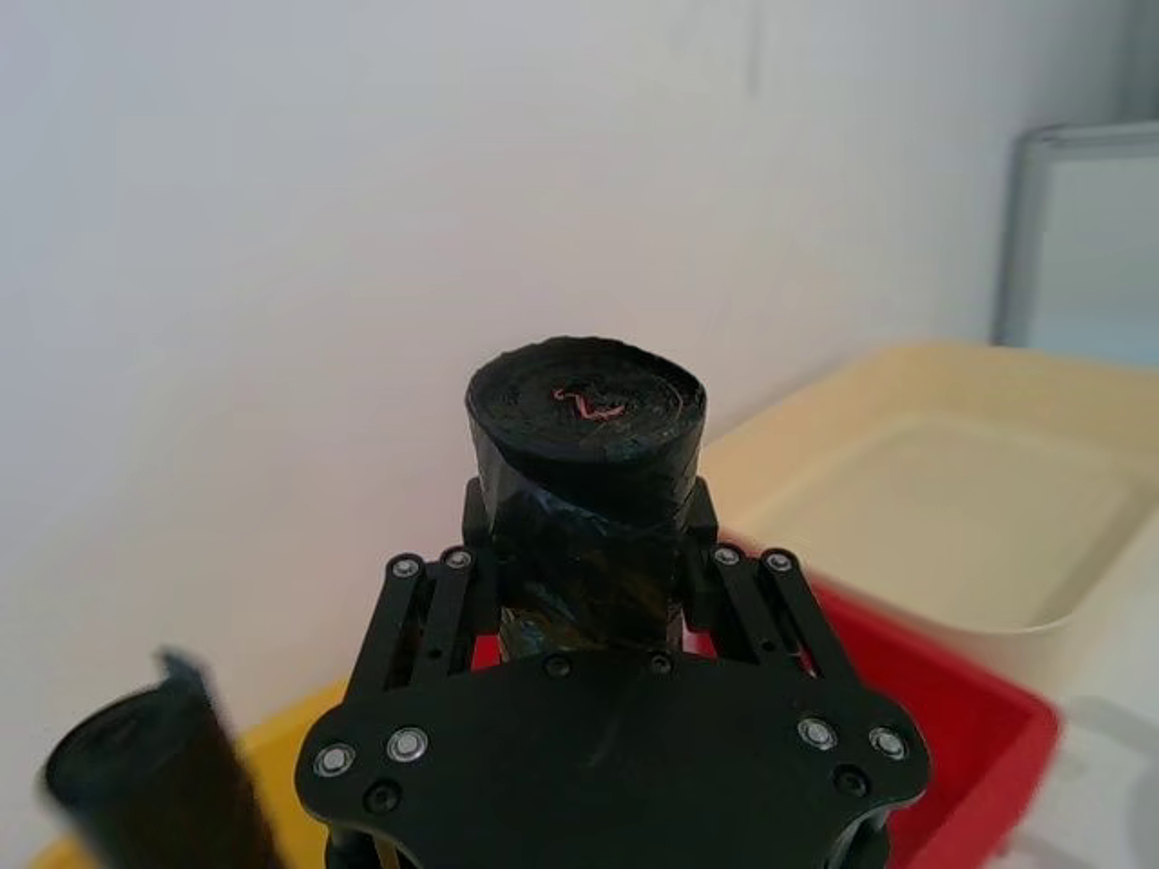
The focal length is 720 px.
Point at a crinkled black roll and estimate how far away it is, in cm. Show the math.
Position in the image: (585, 424)
Opposite edges: (486, 500), (692, 486)
Span in pixels = √((692 - 486)² + (500 - 486)²) = 206 px
Physical span ≈ 4.2 cm
Depth = focal length × physical span / span in pixels = 720 × 4.2 / 206 = 14.7 cm
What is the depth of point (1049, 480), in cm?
62.5
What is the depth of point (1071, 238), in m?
0.844
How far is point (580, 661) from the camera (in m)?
0.121
